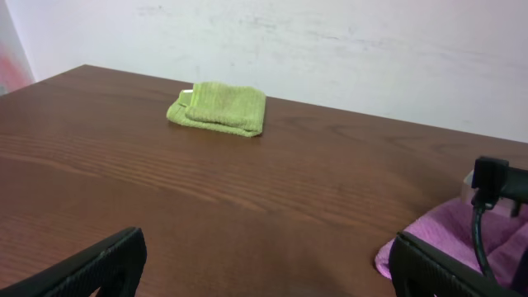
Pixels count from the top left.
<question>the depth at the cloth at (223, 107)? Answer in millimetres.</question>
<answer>Approximately 482 millimetres.</answer>
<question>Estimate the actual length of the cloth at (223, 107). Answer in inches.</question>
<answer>Around 6.2 inches long.</answer>
